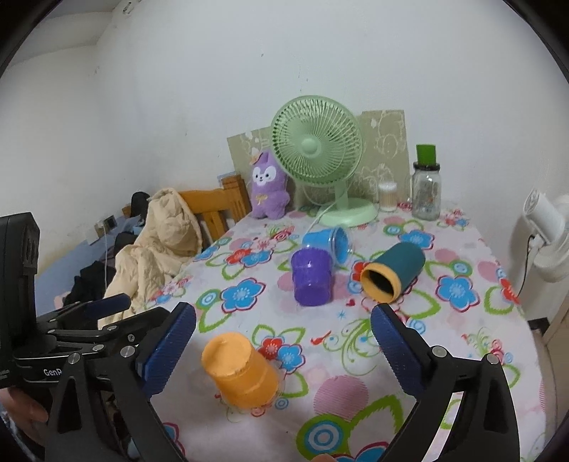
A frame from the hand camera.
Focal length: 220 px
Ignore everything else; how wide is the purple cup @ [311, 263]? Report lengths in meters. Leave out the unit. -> 0.058
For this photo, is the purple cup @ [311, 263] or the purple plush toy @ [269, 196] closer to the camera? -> purple cup
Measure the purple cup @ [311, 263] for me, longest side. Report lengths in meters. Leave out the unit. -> 0.090
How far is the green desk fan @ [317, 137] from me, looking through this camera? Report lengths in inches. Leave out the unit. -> 16.3
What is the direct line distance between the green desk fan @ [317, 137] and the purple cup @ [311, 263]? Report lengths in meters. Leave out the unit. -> 0.269
